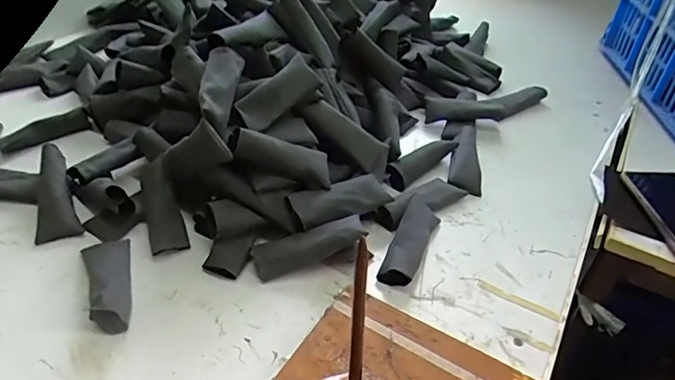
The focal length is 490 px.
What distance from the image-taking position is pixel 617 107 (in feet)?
2.38

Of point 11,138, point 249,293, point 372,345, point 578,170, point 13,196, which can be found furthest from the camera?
point 578,170

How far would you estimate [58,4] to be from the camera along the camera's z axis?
135.1cm

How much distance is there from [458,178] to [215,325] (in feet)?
1.05

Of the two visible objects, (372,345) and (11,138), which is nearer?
(372,345)

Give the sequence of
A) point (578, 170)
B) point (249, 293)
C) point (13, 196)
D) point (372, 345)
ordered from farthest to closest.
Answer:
point (578, 170) > point (13, 196) > point (249, 293) > point (372, 345)

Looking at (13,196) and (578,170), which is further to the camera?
(578,170)

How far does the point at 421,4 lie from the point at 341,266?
22.16 inches

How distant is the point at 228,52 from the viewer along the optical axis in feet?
1.66

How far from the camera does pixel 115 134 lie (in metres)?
0.61

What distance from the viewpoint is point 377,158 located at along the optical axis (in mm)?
562

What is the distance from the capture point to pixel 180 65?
0.56 m

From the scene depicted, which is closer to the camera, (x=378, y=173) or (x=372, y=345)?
(x=372, y=345)

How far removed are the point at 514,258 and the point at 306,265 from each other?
0.702 ft

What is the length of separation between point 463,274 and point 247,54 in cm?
32.5

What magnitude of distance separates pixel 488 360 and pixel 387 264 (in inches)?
4.76

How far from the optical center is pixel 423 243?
1.579ft

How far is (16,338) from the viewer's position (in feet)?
1.33

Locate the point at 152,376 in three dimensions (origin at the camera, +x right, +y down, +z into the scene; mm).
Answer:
(-144, 146, 386)

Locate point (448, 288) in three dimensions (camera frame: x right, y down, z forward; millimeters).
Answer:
(105, 94, 471)

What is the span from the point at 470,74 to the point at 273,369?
558 millimetres

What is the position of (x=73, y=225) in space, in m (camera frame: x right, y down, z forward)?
(-0.264, 0.036, 0.494)

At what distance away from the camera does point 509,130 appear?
693 millimetres
